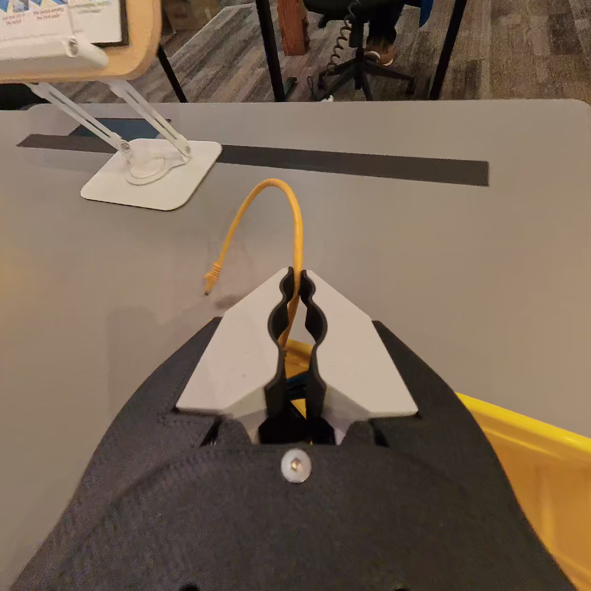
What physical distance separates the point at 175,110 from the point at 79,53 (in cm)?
35.0

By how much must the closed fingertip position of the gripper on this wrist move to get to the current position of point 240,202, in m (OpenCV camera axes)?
(-0.081, -0.121, 0.211)

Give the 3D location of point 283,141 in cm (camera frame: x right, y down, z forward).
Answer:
(-2.0, -25.8, 41.6)

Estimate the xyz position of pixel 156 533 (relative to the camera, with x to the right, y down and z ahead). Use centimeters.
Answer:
(-2.3, 3.9, 4.1)

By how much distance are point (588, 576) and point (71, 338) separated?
459mm

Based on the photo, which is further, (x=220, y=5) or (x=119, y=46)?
(x=220, y=5)

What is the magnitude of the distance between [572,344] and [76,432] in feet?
1.502

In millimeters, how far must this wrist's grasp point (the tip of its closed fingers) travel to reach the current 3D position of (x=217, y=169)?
348

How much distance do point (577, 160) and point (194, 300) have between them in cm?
48.9

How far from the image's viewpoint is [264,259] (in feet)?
1.003

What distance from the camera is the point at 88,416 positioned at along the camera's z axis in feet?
0.813

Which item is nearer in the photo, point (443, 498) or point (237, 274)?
point (443, 498)

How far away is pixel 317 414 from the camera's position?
0.249 ft

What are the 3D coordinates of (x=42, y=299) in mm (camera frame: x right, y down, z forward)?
(-342, 6, 335)

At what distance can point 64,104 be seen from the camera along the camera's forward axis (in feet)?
1.194

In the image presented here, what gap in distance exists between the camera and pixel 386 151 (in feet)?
1.188

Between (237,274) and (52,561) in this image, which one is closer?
(52,561)

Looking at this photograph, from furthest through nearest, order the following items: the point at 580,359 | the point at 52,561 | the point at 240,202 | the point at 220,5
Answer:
1. the point at 220,5
2. the point at 240,202
3. the point at 580,359
4. the point at 52,561

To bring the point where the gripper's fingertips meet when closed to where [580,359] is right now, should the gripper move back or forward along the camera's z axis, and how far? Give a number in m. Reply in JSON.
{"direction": "forward", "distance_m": 0.050}

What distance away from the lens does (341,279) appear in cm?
27.5

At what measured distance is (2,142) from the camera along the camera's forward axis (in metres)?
0.607

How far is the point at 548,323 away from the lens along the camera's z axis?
0.219 meters

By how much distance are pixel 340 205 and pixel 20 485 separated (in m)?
0.439

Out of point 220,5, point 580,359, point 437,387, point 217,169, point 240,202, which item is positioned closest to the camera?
point 437,387

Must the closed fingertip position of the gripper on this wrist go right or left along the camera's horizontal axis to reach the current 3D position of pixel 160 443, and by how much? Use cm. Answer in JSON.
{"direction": "left", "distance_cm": 3.1}

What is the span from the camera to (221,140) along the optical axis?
451 mm

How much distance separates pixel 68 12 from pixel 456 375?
0.497 meters
